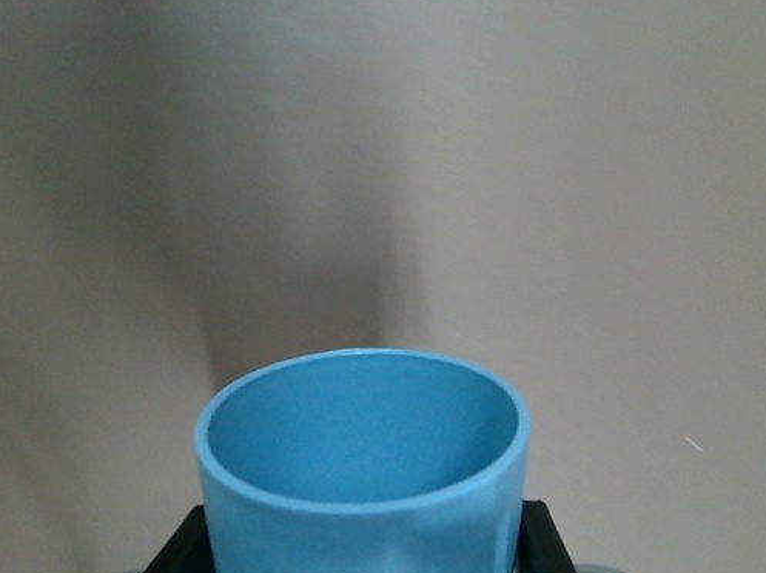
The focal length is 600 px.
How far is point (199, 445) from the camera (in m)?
0.13
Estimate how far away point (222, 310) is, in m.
0.23
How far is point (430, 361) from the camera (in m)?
0.17
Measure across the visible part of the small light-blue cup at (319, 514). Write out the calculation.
Actual size ≈ 6.8 cm
Edges: (207, 514), (520, 514)
Apparent size = 520 - 207 = 313 px
